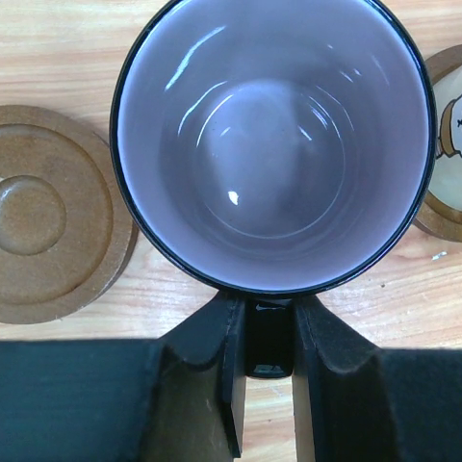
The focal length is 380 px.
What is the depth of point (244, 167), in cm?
14.5
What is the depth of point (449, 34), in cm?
21.1
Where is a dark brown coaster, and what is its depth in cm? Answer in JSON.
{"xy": [47, 230], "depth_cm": 19.2}
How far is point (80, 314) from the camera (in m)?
0.201
